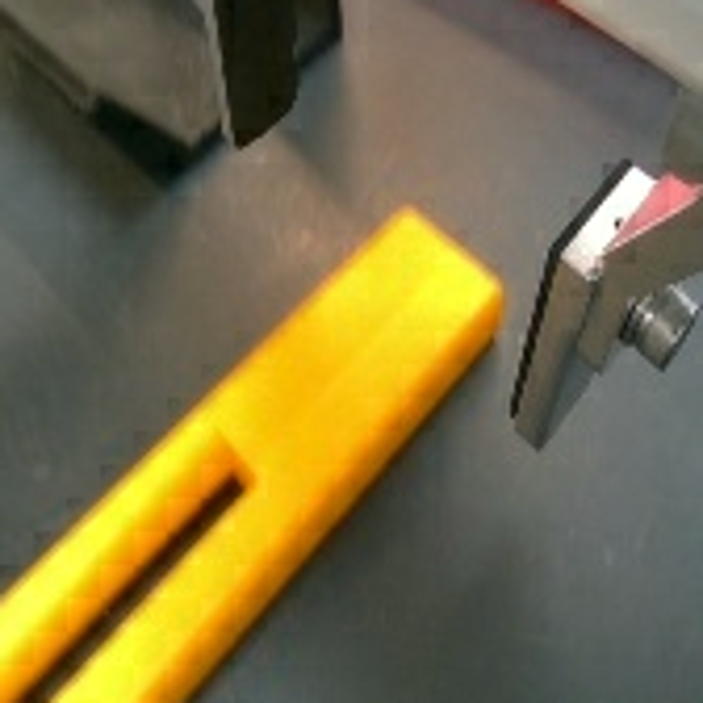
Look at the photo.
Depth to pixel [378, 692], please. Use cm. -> 14.2 centimeters
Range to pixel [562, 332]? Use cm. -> 11.8 centimeters
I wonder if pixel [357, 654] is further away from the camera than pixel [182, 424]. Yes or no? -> No
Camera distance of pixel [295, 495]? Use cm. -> 14.9 centimeters
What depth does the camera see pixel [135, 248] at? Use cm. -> 21.0 centimeters
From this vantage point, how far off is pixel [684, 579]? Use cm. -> 15.1 centimeters
